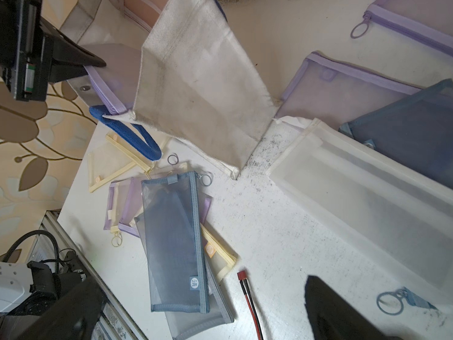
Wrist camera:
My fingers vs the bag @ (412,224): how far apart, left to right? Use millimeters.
Right by 237 mm.
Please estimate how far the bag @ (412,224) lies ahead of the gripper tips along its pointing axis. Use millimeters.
~118 mm.
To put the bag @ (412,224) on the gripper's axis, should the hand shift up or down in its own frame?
Down.
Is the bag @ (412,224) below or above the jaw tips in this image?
Above.
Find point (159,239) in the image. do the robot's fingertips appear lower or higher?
Lower.
